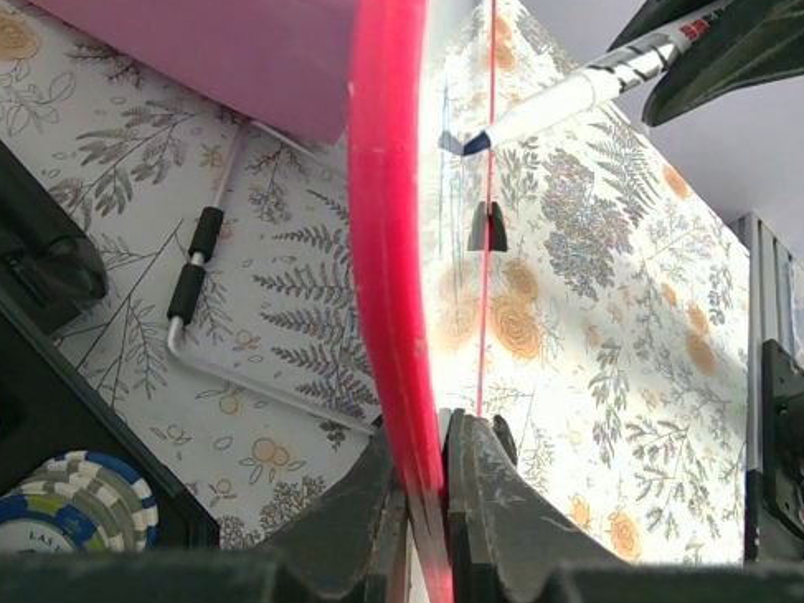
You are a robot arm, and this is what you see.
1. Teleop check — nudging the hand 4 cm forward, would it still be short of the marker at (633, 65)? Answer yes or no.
yes
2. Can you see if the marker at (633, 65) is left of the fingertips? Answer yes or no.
no
